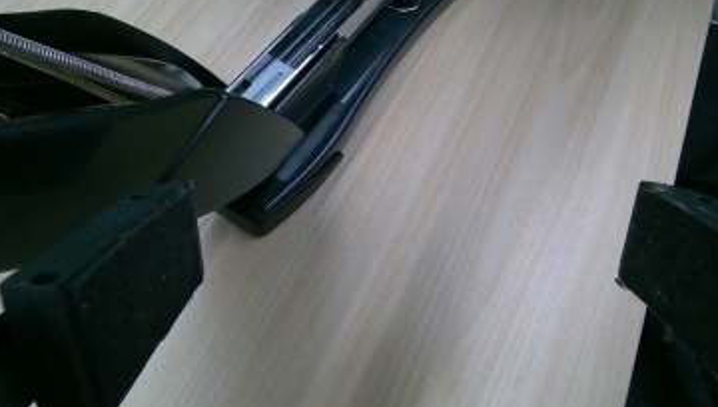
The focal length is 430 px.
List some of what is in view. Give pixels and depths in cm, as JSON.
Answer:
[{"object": "lid", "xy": [108, 156], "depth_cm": 8.5}]

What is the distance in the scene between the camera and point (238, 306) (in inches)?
6.74

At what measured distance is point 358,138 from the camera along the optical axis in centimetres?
20.0

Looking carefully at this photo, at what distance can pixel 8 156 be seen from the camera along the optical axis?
7.0cm

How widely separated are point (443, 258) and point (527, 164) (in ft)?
0.203

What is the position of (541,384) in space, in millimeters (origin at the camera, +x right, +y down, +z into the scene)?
(70, 69, 163)

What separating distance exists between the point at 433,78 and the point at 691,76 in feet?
0.462

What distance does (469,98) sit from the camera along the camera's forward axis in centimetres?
21.0

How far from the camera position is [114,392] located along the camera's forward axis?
65mm

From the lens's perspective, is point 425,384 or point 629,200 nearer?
point 425,384

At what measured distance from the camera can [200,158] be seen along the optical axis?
11.3cm

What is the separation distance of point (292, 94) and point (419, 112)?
70 mm

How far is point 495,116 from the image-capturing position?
0.207 meters

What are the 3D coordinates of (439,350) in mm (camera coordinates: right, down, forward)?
(31, 57, 167)

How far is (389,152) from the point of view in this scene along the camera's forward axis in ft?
0.648

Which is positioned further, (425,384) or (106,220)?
(425,384)

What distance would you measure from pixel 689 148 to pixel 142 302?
28.9 centimetres

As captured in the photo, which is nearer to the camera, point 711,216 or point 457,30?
point 711,216
